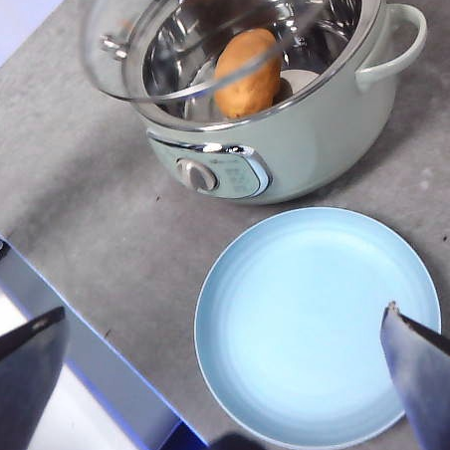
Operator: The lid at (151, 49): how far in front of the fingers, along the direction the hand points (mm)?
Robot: 369 millimetres in the pointing direction.
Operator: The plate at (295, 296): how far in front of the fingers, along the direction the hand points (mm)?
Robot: 236 millimetres in the pointing direction.
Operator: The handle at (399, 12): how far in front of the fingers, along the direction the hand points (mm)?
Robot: 277 millimetres in the pointing direction.
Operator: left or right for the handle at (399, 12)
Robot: Should be right.
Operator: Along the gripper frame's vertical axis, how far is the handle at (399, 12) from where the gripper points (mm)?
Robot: The gripper should go 106 millimetres up.
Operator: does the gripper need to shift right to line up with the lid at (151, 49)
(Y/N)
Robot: N.
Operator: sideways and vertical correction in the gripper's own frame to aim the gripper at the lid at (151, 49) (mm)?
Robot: Go 74 millimetres left and 80 millimetres up.
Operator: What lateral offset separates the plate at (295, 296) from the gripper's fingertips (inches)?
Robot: Around 2.4 inches right.
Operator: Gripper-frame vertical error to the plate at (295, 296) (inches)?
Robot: The gripper should go 4.9 inches down.
